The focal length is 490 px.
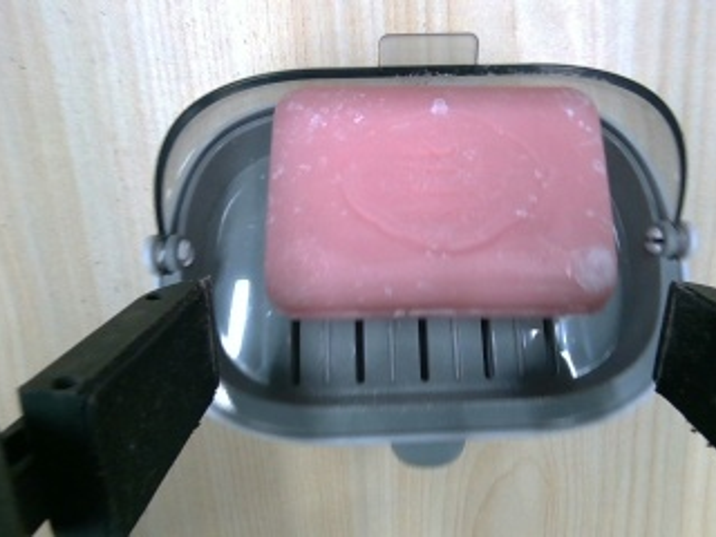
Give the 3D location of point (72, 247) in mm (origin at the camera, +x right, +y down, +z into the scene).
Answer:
(-95, -7, 170)

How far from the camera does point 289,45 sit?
0.15 meters

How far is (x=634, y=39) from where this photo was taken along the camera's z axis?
14.7cm

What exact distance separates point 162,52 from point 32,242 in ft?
0.25

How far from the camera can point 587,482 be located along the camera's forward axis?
0.18 metres

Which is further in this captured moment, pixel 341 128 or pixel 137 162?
pixel 137 162

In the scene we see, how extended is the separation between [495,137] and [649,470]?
0.519ft

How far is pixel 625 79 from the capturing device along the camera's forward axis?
0.483ft

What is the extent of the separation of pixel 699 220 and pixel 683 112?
37mm

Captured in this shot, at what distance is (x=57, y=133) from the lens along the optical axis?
161 millimetres

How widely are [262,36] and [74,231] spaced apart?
90 millimetres

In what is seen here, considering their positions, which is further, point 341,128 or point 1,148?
point 1,148

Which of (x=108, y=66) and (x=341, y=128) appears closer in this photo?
(x=341, y=128)

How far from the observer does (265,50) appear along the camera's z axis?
0.15 meters

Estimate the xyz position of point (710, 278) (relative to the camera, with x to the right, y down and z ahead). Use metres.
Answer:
(0.126, 0.004, 0.164)

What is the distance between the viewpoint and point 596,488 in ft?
0.61

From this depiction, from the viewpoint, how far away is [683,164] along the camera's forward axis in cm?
15.3

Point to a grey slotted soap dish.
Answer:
(424, 370)
